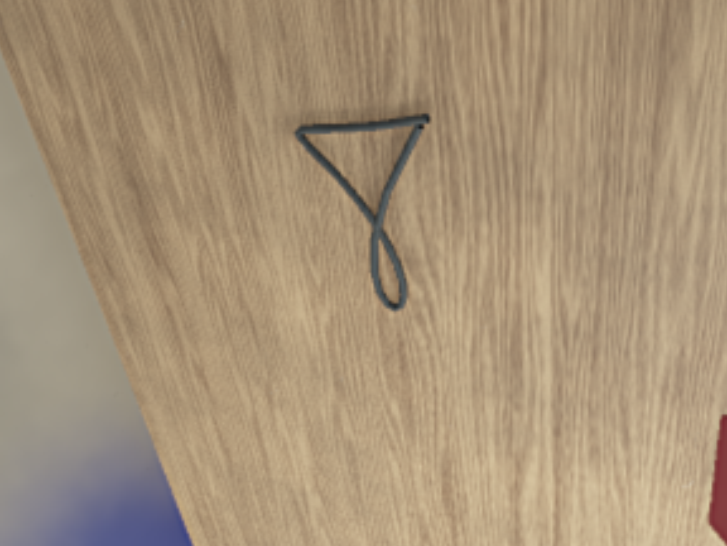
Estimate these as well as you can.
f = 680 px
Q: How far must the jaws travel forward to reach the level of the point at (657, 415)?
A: 216 mm.
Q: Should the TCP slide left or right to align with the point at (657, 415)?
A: Right.
